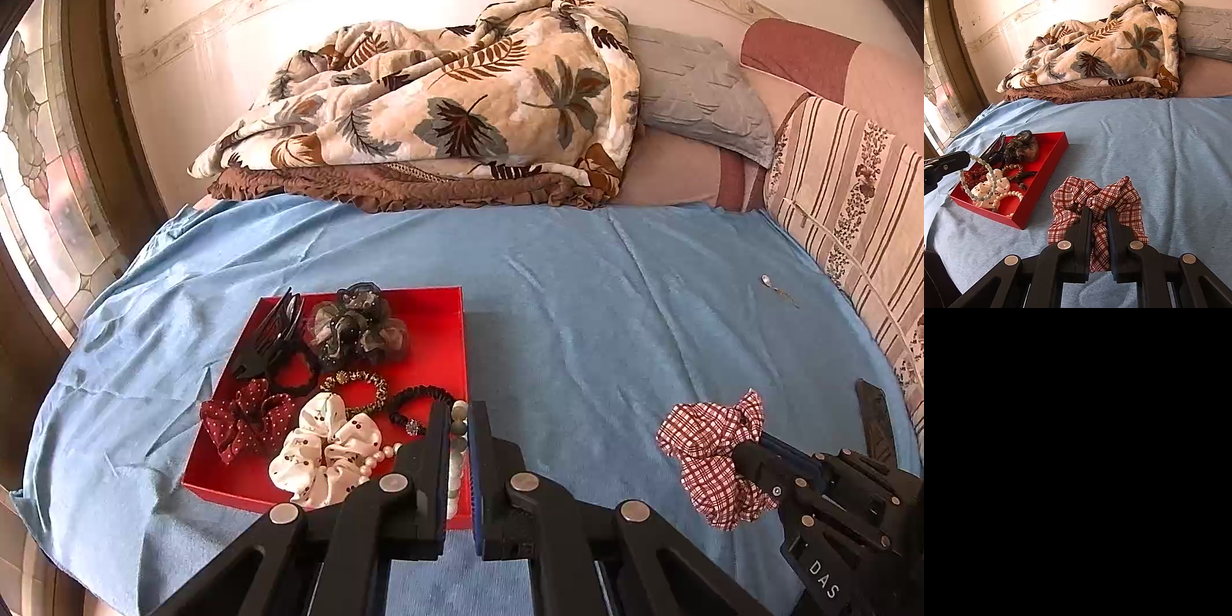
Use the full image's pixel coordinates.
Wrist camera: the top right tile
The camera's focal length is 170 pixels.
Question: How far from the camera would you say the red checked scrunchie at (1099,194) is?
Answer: around 12.1cm

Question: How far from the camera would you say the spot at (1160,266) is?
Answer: around 5.4cm

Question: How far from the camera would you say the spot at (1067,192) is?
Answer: around 13.7cm

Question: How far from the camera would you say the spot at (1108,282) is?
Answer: around 15.9cm

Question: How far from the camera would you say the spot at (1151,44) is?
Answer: around 43.1cm

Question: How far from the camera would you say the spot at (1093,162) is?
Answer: around 34.2cm

